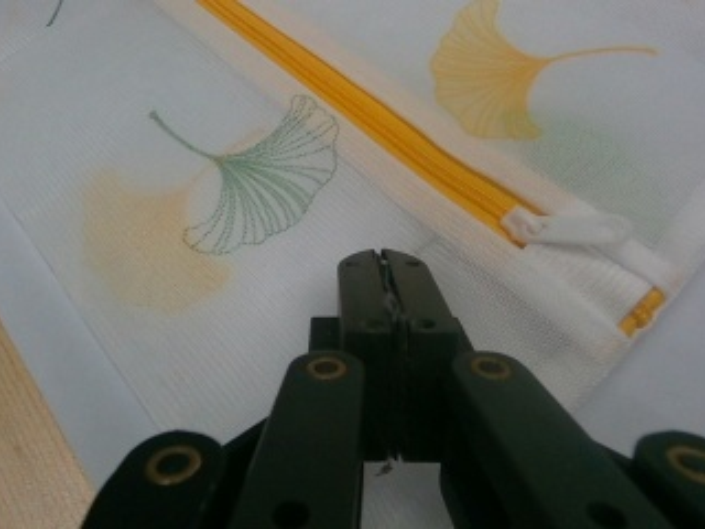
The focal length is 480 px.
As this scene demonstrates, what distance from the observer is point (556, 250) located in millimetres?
111

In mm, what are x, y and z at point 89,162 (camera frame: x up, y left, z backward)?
(31, 79, -141)

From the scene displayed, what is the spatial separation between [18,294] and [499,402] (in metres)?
0.129

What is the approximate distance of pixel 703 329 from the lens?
0.104 m

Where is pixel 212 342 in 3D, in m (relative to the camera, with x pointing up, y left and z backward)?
(-0.019, 0.034, -0.114)

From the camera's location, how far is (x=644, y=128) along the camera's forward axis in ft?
0.413

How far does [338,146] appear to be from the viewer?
132 mm

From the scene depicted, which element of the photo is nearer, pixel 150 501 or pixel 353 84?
pixel 150 501

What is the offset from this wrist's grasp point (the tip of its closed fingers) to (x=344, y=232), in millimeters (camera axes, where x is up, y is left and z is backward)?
(15, 7, -9)

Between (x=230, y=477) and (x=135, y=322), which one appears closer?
(x=230, y=477)

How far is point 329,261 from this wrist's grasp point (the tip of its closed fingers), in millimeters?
15

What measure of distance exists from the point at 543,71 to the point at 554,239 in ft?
0.182

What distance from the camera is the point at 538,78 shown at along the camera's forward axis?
13.6cm

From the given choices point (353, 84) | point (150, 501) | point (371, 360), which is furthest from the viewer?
point (353, 84)

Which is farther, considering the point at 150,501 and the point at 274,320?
the point at 274,320

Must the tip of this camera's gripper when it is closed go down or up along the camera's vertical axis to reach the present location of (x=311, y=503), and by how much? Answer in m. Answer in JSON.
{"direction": "down", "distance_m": 0.017}

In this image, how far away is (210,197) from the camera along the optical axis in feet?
0.429

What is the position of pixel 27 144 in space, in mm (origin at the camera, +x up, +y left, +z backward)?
(38, 102, -146)

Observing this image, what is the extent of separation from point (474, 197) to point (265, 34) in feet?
0.288

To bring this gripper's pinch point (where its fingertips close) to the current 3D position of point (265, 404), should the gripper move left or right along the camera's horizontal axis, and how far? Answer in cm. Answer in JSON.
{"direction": "left", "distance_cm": 2.4}

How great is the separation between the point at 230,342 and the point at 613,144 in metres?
0.109

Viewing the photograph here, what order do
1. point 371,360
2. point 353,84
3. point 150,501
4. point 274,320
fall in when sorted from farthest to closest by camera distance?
point 353,84
point 274,320
point 371,360
point 150,501

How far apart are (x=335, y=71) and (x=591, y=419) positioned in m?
0.113

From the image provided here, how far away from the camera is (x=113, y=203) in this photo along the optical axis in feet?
0.440

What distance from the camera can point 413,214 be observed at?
0.121 m

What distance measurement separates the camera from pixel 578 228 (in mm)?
113
